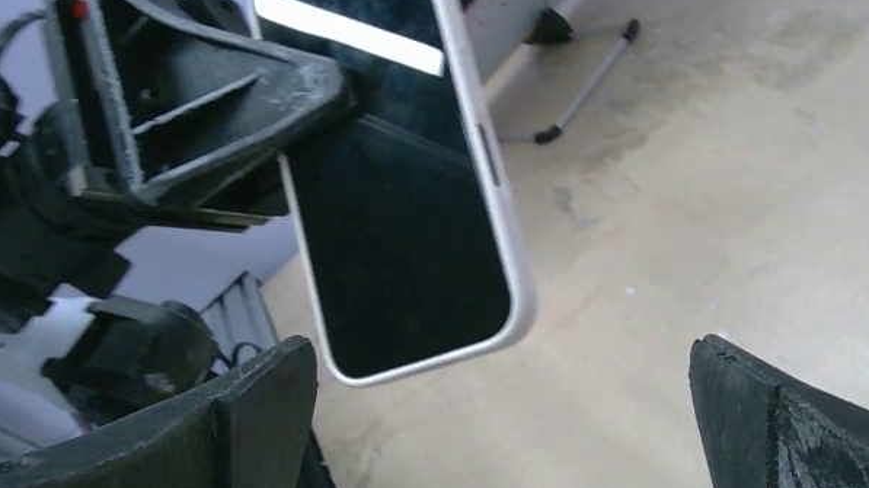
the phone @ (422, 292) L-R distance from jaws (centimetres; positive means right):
-2
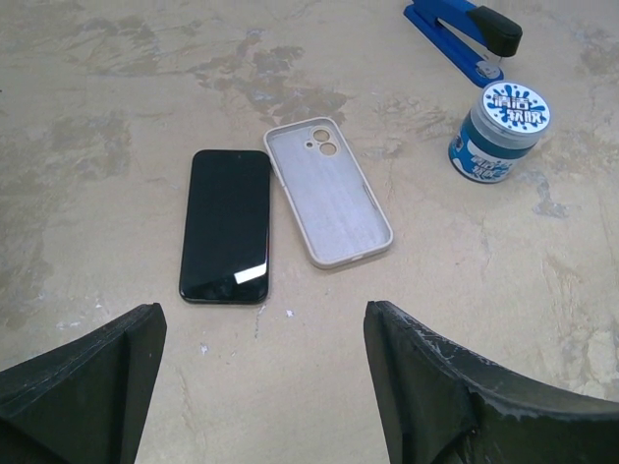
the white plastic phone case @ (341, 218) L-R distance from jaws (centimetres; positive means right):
5
